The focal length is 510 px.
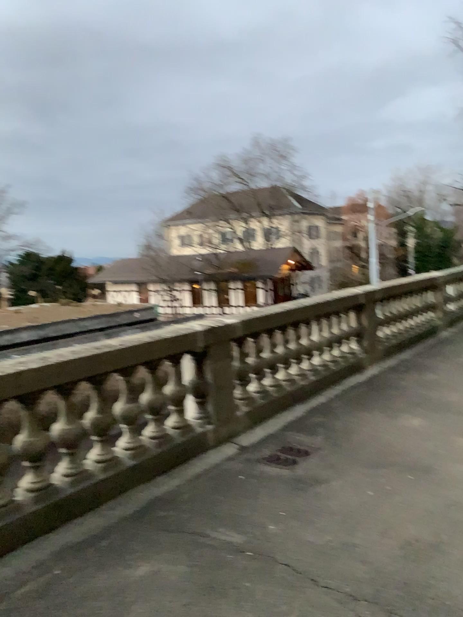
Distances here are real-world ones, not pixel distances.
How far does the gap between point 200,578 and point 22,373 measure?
1.53 metres

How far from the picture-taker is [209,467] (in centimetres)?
408

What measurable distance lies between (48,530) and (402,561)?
2097 millimetres

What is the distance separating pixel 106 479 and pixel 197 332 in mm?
1332

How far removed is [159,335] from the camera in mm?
3932

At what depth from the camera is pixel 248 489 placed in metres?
3.62

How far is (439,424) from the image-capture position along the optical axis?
181 inches

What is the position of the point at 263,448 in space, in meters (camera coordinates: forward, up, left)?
(4.46, -1.28, -0.28)

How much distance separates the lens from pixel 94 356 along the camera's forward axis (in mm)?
3412

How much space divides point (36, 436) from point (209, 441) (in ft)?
5.43

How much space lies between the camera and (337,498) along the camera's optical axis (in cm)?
332

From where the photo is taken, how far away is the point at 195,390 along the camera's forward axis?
4.32 m

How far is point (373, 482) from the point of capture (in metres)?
3.53

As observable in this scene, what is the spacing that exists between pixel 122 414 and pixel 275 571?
159 centimetres

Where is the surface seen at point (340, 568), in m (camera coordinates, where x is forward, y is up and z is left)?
(2.56, -1.34, -0.55)

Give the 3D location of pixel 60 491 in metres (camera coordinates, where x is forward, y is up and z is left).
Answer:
(3.30, -1.23, 1.10)

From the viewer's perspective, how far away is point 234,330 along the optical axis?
15.0 ft
